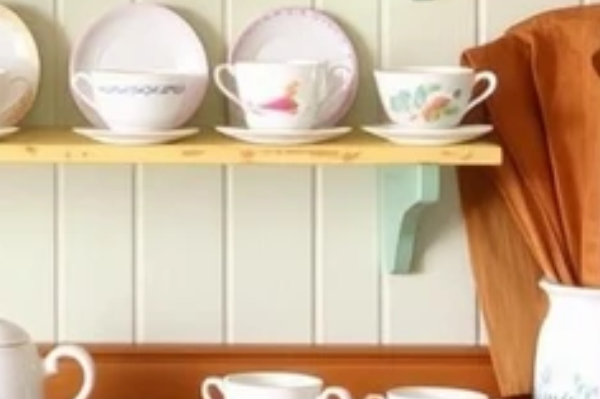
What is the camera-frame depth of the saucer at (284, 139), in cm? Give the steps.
Edges: (220, 135), (352, 136)
Real span across the view: about 13.2 cm
Span in pixels = sqrt((352 - 220)^2 + (136 - 135)^2) = 132 px
Focal length: about 2410 px
Distance from the camera = focal length * real span / span in pixels = 2410 * 13.2 / 132 = 241.0 cm
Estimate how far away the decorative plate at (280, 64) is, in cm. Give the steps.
Edges: (218, 71), (360, 71)
Real span across the view: about 15.1 cm
Span in pixels = 360 - 218 = 142 px
Distance from the camera = focal length * real span / span in pixels = 2410 * 15.1 / 142 = 256.3 cm
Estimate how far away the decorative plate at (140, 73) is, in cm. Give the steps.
Edges: (69, 72), (211, 73)
Real span across the view: about 15.2 cm
Span in pixels = sqrt((211 - 69)^2 + (73 - 72)^2) = 142 px
Distance from the camera = focal length * real span / span in pixels = 2410 * 15.2 / 142 = 258.0 cm
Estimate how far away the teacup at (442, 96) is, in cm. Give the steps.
Edges: (376, 90), (496, 85)
Real span across the view: about 12.0 cm
Span in pixels = sqrt((496 - 376)^2 + (90 - 85)^2) = 120 px
Distance from the camera = focal length * real span / span in pixels = 2410 * 12.0 / 120 = 241.0 cm
